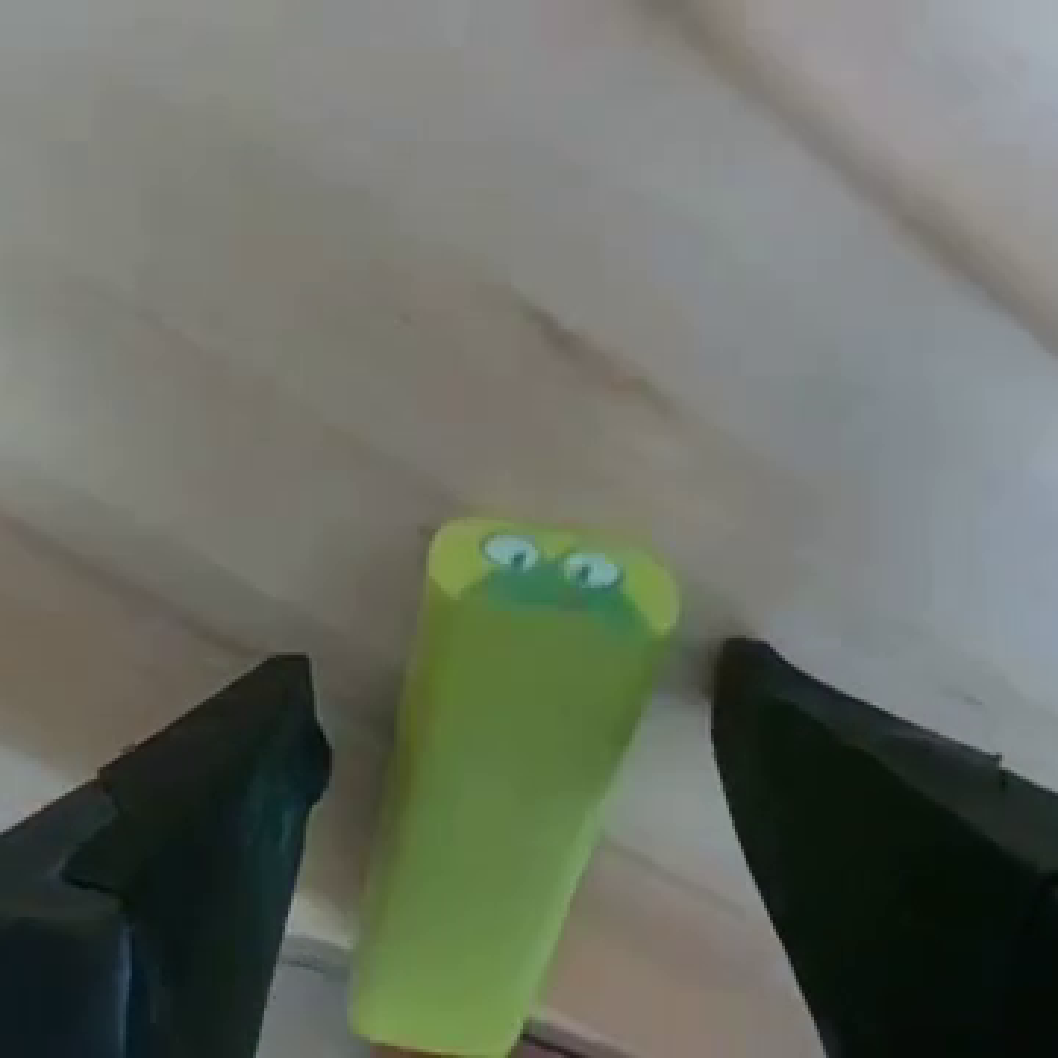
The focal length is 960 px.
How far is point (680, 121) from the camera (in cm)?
7.7
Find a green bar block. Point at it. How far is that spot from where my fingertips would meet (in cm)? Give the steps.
Where the fingertips would meet: at (529, 692), depth ~ 10.9 cm
Green bar block: at (551, 603), depth ~ 9.4 cm
Forward = object depth - fingertip depth = 9.4 - 10.9 = -1.5 cm
Right of the fingertips ~ 0.1 cm
Down from the fingertips ~ -1.1 cm
Straight-line distance = sqrt(forward**2 + right**2 + down**2) = sqrt((-1.5)**2 + 0.1**2 + (-1.1)**2) = 1.9 cm
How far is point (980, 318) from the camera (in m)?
0.08
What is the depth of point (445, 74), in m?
0.08
